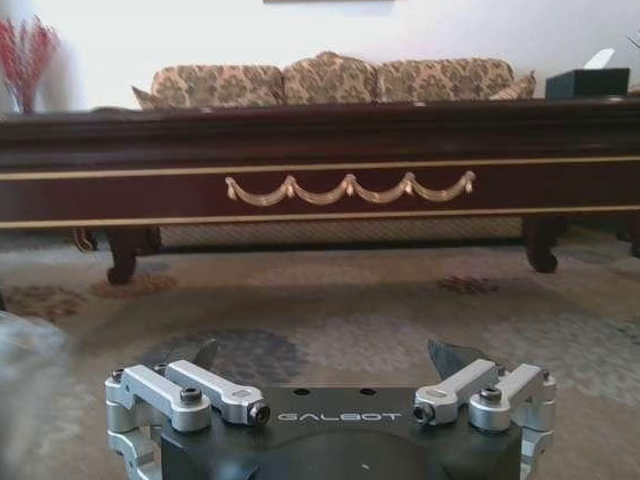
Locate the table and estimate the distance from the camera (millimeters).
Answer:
[285, 141], 806 millimeters

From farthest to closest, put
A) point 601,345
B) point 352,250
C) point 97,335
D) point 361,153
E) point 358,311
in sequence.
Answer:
1. point 352,250
2. point 358,311
3. point 97,335
4. point 601,345
5. point 361,153

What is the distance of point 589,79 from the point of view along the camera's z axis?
98.6cm

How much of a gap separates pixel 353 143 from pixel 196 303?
0.775 m

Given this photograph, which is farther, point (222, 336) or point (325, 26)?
point (325, 26)

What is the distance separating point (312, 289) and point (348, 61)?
164.4cm

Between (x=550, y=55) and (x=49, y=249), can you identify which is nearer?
(x=49, y=249)

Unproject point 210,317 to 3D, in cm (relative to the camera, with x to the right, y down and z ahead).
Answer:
(-30.2, 21.3, 122.2)

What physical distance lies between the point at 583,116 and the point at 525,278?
0.841 m

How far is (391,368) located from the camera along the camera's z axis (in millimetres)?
906

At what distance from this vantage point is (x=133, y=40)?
8.922ft

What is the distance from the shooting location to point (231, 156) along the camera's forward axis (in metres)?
0.811

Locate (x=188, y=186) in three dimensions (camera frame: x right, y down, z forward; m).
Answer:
(-0.246, -0.099, 0.823)

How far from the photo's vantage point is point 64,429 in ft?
2.307

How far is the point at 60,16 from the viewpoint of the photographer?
8.791ft

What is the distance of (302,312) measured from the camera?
124.2cm

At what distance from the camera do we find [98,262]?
188.8 cm

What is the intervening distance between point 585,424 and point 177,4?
2.933 metres
